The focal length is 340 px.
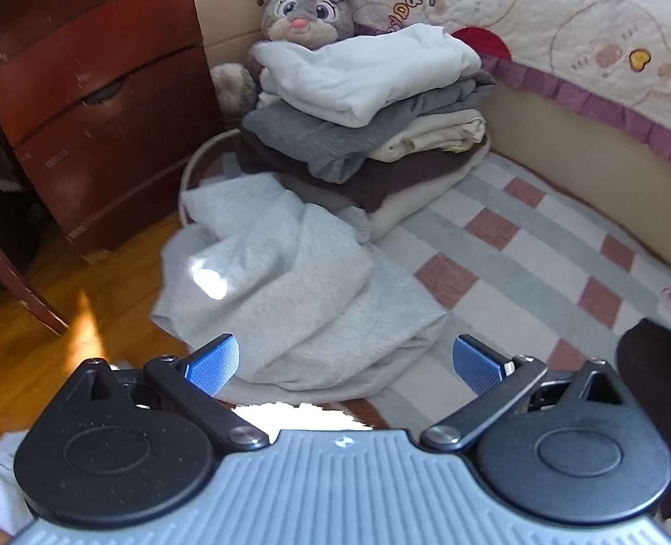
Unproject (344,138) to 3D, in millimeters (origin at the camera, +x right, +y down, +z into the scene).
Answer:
(10, -140, 333)

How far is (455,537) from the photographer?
0.04 m

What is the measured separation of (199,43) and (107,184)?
263mm

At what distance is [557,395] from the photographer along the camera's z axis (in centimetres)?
8.0

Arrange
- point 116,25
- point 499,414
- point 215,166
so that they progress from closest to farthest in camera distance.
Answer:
1. point 499,414
2. point 116,25
3. point 215,166

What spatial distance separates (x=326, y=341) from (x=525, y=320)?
254 mm

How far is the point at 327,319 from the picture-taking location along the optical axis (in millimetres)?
311

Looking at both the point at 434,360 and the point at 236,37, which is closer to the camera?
the point at 434,360

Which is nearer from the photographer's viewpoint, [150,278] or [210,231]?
[210,231]

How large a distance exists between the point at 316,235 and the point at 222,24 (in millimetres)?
625

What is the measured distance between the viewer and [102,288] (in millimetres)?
453

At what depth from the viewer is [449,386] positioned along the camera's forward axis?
1.105 feet

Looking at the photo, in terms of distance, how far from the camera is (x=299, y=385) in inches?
12.54

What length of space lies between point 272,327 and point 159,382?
0.22 metres

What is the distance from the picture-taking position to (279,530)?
4.0 cm

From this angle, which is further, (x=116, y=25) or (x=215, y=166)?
(x=215, y=166)

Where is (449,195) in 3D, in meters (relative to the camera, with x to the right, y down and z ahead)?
(0.184, -0.125, 0.516)

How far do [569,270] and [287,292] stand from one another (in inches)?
15.87

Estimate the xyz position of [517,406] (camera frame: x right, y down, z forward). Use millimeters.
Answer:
(46, 34, 71)

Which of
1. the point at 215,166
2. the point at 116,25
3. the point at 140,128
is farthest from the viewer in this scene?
the point at 215,166

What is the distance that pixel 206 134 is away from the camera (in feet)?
1.68

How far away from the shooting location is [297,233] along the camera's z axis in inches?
12.32

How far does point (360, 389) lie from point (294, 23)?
65.4 cm
